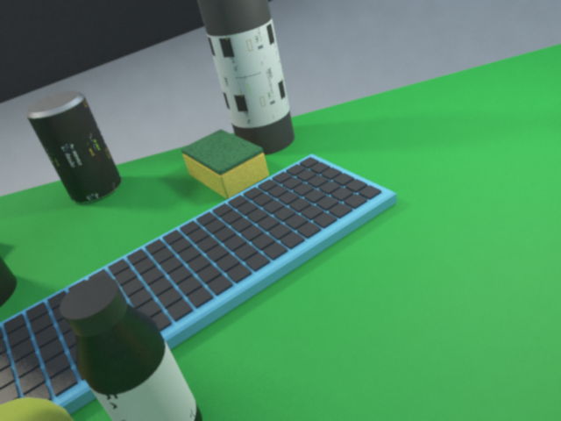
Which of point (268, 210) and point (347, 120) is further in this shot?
point (347, 120)

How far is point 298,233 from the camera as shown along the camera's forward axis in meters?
0.435

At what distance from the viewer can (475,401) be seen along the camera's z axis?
0.290m

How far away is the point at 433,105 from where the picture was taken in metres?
0.621

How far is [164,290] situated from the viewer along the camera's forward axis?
40.4 centimetres

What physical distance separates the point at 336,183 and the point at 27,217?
383 millimetres

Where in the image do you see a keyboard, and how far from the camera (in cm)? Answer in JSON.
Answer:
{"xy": [195, 271], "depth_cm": 41.5}

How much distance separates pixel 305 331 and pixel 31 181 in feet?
6.998

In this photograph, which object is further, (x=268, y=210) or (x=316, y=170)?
(x=316, y=170)

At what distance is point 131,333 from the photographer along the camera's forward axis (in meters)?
0.251

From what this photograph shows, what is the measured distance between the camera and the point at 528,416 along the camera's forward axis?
0.909ft

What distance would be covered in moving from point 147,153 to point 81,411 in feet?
6.260

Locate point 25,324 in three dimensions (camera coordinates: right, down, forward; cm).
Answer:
(-21.5, 9.7, 40.5)

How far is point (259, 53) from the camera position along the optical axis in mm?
532

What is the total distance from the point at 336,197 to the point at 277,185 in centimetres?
7.2

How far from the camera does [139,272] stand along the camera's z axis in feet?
1.410

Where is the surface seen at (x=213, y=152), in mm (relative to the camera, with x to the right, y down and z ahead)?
(-77, -67, 550)

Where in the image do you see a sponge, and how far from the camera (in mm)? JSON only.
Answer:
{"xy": [225, 162], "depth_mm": 523}

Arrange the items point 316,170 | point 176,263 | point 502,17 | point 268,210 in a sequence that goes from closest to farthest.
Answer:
1. point 176,263
2. point 268,210
3. point 316,170
4. point 502,17
